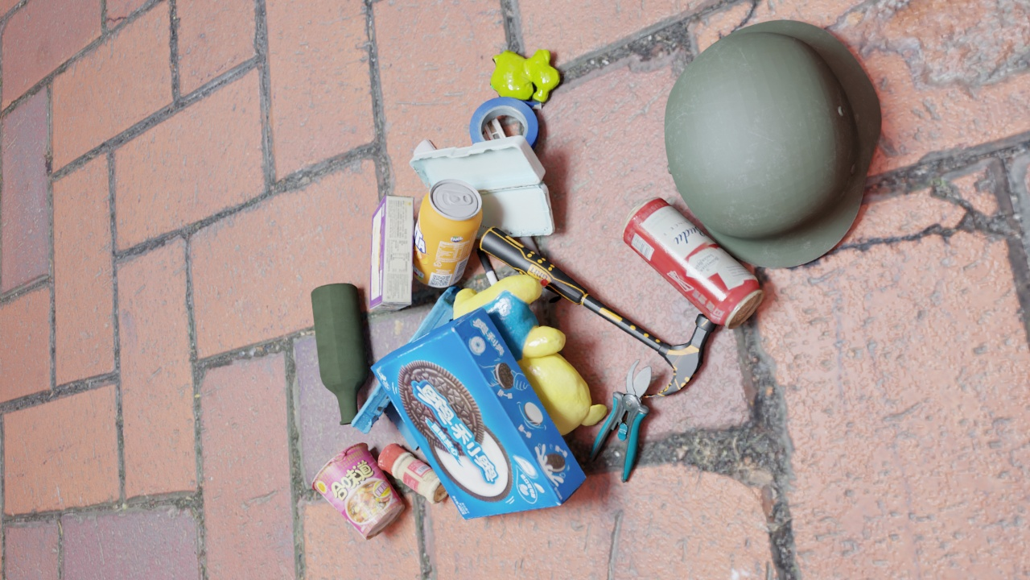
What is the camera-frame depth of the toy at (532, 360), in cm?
89.9
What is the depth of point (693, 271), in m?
0.791
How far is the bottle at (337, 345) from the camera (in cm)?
110.4
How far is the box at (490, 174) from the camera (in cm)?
97.0
